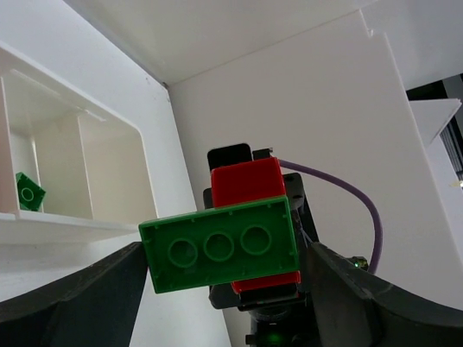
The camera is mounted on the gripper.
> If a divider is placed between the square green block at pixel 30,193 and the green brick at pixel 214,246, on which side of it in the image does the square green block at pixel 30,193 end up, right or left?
left
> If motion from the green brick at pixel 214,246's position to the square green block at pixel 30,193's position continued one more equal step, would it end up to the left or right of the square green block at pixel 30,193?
left
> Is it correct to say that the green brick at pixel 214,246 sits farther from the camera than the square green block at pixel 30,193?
no
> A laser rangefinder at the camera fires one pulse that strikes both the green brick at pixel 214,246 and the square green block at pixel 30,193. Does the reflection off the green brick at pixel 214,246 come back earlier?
yes
